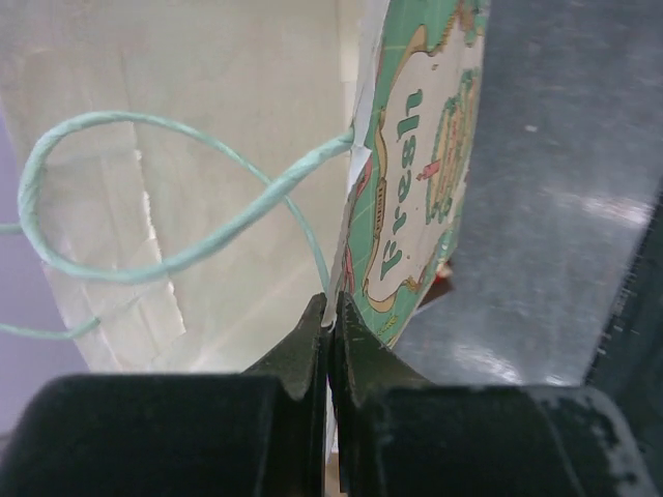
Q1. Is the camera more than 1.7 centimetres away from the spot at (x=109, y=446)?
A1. Yes

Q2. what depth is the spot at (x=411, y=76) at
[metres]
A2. 0.146 metres

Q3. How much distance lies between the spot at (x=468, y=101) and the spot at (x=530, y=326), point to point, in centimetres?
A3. 35.5 centimetres

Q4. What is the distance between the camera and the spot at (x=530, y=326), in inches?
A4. 19.2 inches

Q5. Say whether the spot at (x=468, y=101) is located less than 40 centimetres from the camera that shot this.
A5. Yes

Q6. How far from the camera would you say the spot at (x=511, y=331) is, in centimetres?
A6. 49.5 centimetres

